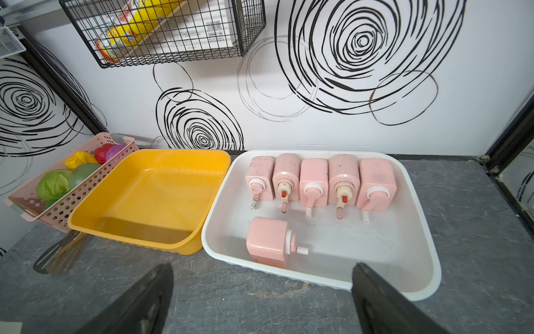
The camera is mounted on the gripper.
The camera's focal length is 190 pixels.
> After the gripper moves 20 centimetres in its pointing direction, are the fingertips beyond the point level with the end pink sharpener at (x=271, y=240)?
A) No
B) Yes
B)
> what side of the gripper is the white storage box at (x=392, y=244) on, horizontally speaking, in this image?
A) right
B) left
A)
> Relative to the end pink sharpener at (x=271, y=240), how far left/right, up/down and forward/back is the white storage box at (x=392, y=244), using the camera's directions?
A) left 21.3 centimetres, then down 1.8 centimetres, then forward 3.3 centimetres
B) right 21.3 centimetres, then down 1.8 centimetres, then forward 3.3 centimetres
B)
